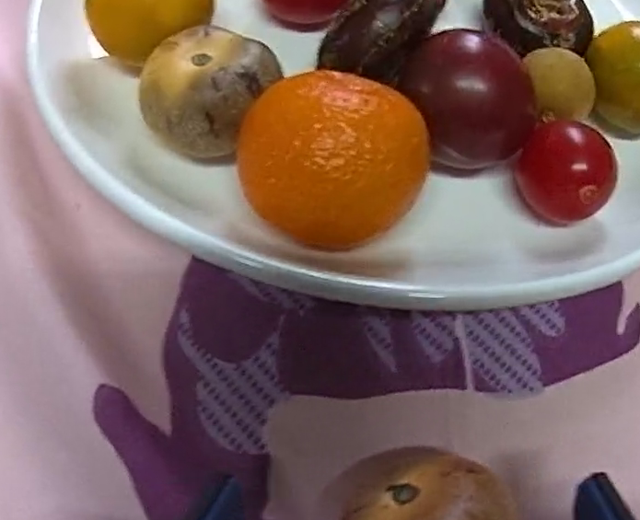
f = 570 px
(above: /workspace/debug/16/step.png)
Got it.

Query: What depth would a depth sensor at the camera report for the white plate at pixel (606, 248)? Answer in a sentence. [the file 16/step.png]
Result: The white plate at pixel (606, 248) sits 13.8 cm from the camera.
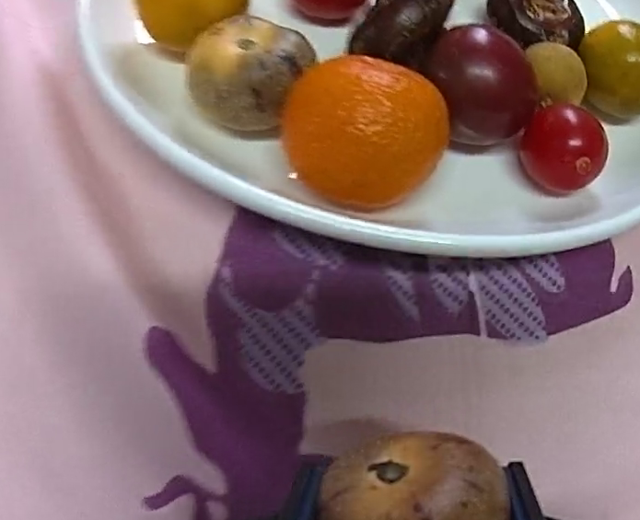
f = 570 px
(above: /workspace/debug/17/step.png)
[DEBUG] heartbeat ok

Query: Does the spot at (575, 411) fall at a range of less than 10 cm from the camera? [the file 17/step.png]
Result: No.
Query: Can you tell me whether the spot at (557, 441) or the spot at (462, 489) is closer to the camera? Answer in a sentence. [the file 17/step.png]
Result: In the comparison between the spot at (557, 441) and the spot at (462, 489), the closer to the camera is the spot at (462, 489).
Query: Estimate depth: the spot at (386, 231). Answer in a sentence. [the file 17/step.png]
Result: The image puts the spot at (386, 231) at a depth of 14.1 cm.
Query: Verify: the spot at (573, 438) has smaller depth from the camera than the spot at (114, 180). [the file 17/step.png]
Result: Yes.
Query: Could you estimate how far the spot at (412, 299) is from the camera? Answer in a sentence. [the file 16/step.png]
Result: Looking through the camera, the spot at (412, 299) is about 12.2 cm away.
